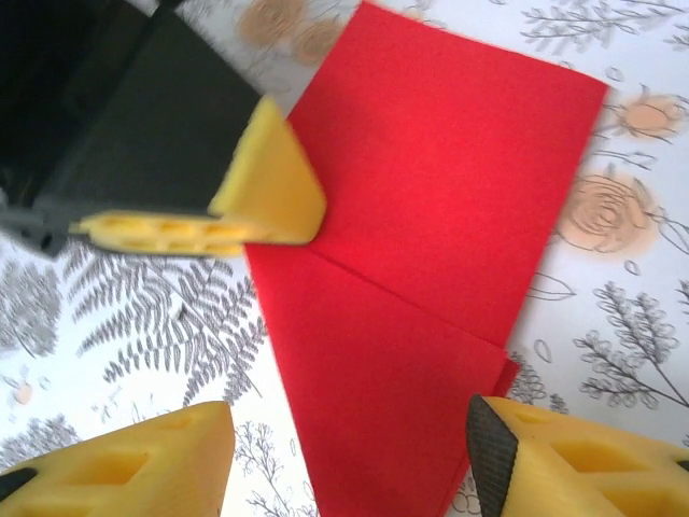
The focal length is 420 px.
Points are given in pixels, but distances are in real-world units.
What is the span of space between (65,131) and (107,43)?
2.5cm

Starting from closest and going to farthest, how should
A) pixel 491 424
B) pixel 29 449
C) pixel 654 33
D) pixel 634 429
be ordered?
pixel 491 424 → pixel 634 429 → pixel 654 33 → pixel 29 449

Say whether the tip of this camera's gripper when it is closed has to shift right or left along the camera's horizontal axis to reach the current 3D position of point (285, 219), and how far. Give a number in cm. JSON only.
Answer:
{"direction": "left", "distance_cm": 1.9}

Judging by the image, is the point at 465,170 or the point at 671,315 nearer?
the point at 671,315

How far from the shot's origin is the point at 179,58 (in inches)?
4.04

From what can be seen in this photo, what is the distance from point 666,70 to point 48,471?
0.651 feet

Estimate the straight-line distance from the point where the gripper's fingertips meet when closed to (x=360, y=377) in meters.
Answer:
0.044

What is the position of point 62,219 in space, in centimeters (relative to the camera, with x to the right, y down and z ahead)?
(-6.7, -0.9, 9.8)

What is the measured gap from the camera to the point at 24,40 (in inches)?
3.63

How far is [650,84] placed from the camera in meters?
0.143

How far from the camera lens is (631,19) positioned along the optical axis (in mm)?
153

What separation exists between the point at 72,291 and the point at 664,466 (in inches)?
9.22

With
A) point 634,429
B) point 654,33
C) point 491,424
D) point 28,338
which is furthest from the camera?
point 28,338

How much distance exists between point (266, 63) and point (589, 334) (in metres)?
0.188

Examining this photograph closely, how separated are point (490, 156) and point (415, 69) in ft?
0.173

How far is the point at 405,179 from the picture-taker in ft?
0.516

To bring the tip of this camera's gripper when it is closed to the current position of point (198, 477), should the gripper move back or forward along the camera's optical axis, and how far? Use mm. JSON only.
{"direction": "back", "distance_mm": 20}

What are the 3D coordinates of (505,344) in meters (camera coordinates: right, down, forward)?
(0.049, 0.027, 0.131)

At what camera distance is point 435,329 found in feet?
0.446

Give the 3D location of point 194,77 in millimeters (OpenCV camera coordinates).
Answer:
(-38, -45, 103)

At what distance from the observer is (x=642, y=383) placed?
11.7 cm

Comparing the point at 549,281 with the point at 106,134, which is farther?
the point at 549,281

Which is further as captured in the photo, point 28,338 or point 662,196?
point 28,338

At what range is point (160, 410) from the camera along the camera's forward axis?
0.167m

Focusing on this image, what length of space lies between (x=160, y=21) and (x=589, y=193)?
136mm

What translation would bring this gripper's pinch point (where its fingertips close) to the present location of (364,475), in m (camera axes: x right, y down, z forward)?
(0.004, 0.031, 0.035)

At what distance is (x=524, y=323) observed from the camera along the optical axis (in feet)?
0.433
